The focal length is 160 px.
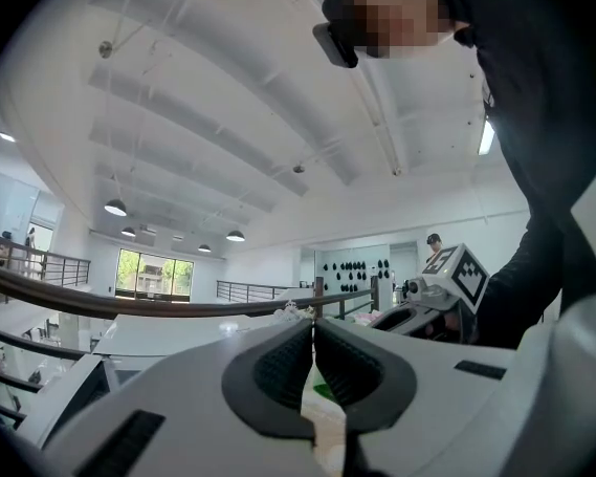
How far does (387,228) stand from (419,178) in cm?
128.1

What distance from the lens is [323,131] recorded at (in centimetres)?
249.0

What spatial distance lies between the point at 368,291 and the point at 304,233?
2.27 meters

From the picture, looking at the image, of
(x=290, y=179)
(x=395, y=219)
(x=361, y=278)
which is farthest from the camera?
(x=361, y=278)

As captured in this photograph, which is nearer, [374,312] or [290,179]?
[374,312]

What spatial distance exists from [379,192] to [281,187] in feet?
7.94

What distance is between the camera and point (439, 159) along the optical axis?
234.5 cm

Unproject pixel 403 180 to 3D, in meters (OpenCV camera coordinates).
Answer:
(2.217, -1.249, 2.853)

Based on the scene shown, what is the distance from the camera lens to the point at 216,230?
5746 mm

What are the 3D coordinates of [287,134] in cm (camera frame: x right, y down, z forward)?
(-21.6, -188.2, 261.5)

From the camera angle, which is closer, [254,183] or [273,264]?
[254,183]

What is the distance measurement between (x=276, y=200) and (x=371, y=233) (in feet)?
9.46

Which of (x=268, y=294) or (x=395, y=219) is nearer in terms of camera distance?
(x=395, y=219)

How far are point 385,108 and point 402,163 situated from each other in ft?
4.25

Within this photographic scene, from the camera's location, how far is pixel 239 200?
14.217 ft

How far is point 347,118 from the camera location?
2.17 meters

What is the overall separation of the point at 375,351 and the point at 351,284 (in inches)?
207.81

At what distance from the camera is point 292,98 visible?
1958 millimetres

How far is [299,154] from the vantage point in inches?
120.30

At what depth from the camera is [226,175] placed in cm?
363.2

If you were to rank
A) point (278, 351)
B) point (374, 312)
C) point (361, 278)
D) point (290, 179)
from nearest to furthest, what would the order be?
point (278, 351)
point (374, 312)
point (290, 179)
point (361, 278)

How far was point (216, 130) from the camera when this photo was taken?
8.420 feet

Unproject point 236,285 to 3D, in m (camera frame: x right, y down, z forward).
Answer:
(-2.313, 1.736, 5.629)
